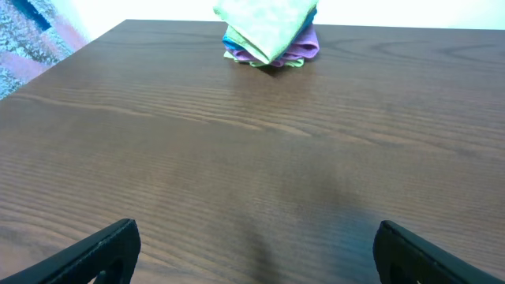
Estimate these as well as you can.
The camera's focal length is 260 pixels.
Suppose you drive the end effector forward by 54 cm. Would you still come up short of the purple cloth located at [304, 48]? nope
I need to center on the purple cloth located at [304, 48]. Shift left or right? Right, judging by the image.
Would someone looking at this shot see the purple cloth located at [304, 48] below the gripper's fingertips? Nope.
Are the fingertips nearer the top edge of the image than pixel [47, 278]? Yep.
